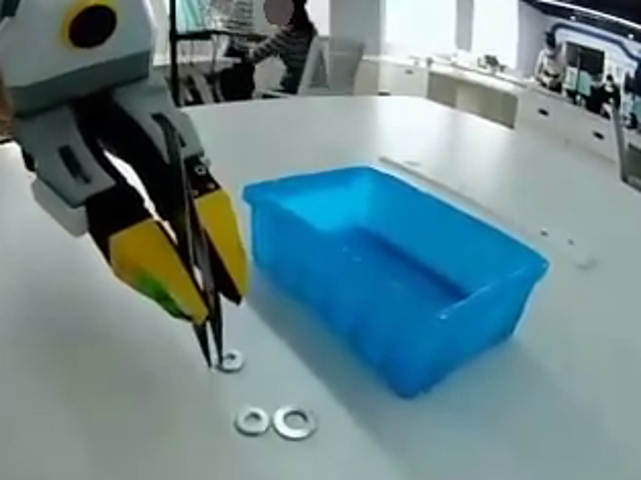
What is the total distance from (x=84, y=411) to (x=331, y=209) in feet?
0.735

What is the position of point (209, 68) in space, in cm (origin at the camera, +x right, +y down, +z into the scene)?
(-55.8, -96.9, 221.3)

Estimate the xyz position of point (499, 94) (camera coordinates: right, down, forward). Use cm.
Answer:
(137.2, -110.9, 292.6)

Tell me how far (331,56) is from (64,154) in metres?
2.324

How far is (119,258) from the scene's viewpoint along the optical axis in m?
0.153

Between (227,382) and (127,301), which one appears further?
(127,301)

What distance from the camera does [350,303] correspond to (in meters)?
0.220

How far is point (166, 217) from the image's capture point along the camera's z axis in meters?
0.187

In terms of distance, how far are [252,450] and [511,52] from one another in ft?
21.709

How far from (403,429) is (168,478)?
0.348 feet

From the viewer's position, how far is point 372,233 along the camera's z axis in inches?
13.66

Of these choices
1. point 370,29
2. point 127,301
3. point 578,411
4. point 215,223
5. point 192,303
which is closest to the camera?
point 192,303

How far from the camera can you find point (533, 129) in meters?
2.338

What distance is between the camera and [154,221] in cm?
16.3

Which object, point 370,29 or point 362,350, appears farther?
point 370,29

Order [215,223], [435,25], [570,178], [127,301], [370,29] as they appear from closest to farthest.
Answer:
[215,223], [127,301], [570,178], [370,29], [435,25]

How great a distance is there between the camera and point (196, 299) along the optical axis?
0.159 meters

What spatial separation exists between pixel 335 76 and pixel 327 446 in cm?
232.5

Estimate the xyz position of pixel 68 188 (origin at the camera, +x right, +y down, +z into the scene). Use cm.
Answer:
(-10.2, -2.5, 15.6)

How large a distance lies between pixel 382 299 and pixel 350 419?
2.24 inches

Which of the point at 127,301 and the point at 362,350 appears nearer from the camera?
the point at 362,350

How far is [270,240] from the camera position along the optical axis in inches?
10.60

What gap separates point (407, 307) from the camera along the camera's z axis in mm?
186
